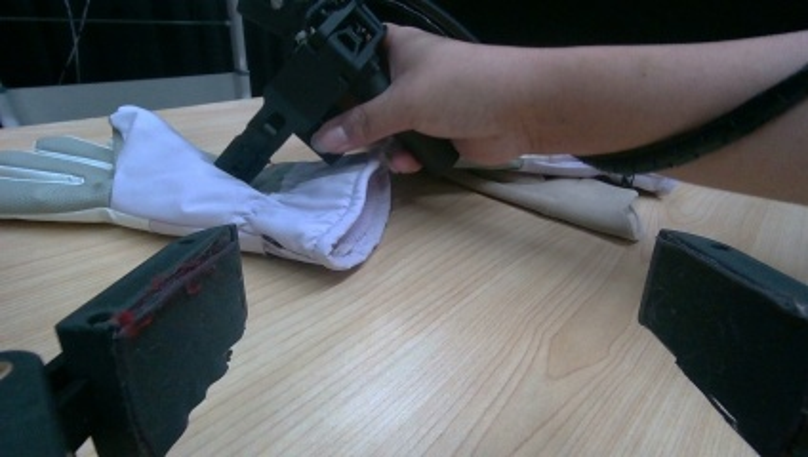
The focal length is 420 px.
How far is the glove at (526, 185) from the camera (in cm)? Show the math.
Actual size ≈ 12.6 cm
Edge pixels: (467, 169), (636, 216)
Apparent size = sqrt((636 - 467)^2 + (216 - 169)^2) = 175 px
Depth = focal length * actual size / apparent size = 420 * 12.6 / 175 = 30.2 cm
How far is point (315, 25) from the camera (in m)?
0.213
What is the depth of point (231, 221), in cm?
21.7
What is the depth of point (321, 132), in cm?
23.3
